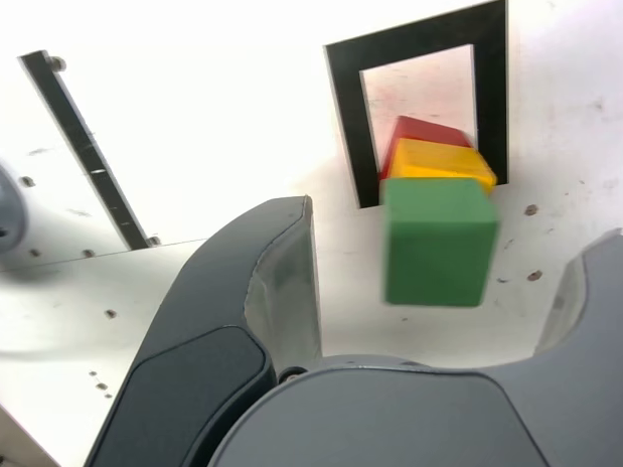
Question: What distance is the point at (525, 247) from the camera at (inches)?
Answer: 11 inches

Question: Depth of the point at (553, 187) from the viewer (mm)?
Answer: 251 millimeters

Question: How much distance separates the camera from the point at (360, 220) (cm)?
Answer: 28 centimeters

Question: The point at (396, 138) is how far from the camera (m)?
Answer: 0.23 meters

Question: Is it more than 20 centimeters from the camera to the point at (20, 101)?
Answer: yes

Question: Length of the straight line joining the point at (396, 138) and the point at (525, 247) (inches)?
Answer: 5 inches

